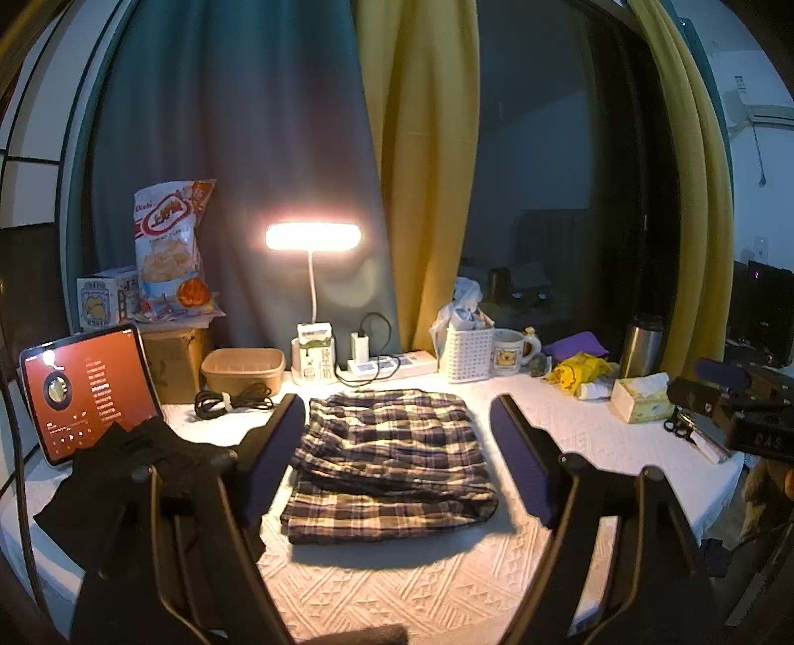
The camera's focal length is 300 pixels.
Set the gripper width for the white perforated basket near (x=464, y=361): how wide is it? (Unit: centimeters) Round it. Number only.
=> 11
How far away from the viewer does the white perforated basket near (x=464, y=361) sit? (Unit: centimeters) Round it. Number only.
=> 60
